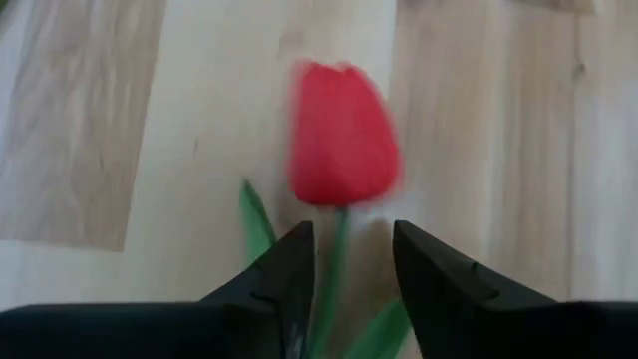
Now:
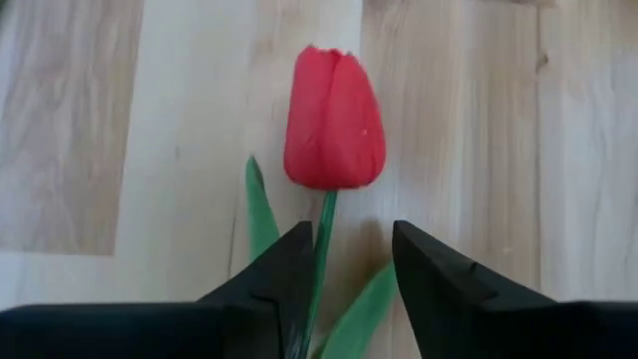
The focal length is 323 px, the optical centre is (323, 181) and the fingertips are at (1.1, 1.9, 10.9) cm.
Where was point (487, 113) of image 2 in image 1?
[521, 120]
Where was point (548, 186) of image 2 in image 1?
[582, 197]
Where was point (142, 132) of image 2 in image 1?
[159, 121]
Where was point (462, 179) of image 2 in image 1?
[492, 188]
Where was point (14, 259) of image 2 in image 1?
[17, 250]
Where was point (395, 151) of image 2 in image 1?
[421, 159]
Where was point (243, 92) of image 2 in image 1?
[269, 86]
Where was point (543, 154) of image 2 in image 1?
[577, 161]
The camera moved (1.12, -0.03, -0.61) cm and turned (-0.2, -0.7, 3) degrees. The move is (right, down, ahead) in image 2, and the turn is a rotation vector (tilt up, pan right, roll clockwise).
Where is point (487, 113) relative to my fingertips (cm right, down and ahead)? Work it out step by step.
In image 1: (521, 120)
Lens distortion: small
Without the rotation = (521, 120) rotated by (0.2, 0.7, -3) degrees = (523, 108)
Shift in x = 523 − 487 = 36 px
Pixels from centre = 523 − 323 = 200 px
Depth = (focal length × move right − pixels from centre × move ahead) ÷ shift = (323 × 1.12 − 200 × (-0.61)) ÷ 36 = (361.76 − (-122)) ÷ 36 = 483.76 ÷ 36 = 13.4 cm
Right of the camera = (x − centre x) × depth ÷ focal length = (487 − 323) × 13.4 ÷ 323 = 6.8 cm
Down from the camera = (y − centre y) × depth ÷ focal length = (113 − 181) × 13.4 ÷ 323 = -2.8 cm
From the fingertips = (right, down, depth) − fingertips = (6.8, -2.8, 13.4) − (1.1, 1.9, 10.9) = (5.7, -4.7, 2.5) cm
Between the fingers? no
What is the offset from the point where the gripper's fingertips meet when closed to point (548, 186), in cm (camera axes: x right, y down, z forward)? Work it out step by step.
In image 1: (582, 197)
Lens distortion: small
Without the rotation = (582, 197) rotated by (0.2, 0.7, -3) degrees = (589, 182)
Shift in x = 589 − 548 = 41 px
Pixels from centre = 589 − 323 = 266 px
Depth = (focal length × move right − pixels from centre × move ahead) ÷ shift = (323 × 1.12 − 266 × (-0.61)) ÷ 41 = (361.76 − (-162.26)) ÷ 41 = 524.02 ÷ 41 = 12.8 cm
Right of the camera = (x − centre x) × depth ÷ focal length = (548 − 323) × 12.8 ÷ 323 = 8.9 cm
Down from the camera = (y − centre y) × depth ÷ focal length = (186 − 181) × 12.8 ÷ 323 = 0.2 cm
From the fingertips = (right, down, depth) − fingertips = (8.9, 0.2, 12.8) − (1.1, 1.9, 10.9) = (7.8, -1.7, 1.9) cm
Between the fingers? no
